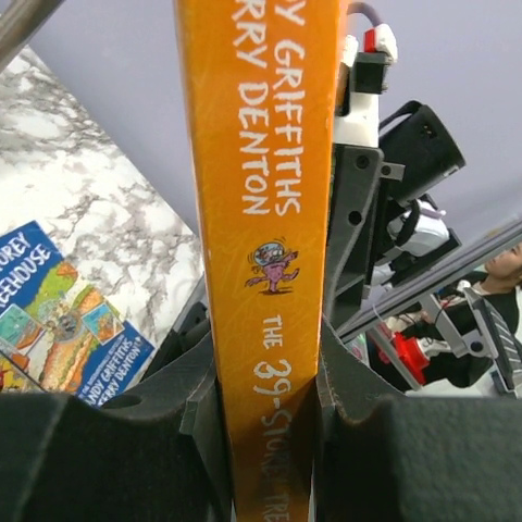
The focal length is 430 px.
Operator: Seen from the camera, to align the gripper with the blue book at (14,288), should I move the gripper right or left?
Robot: left
Operator: To make space for a caption beside the blue book at (14,288), away from the orange book at (261,60), should the image be padded on the right or left edge?
Robot: left
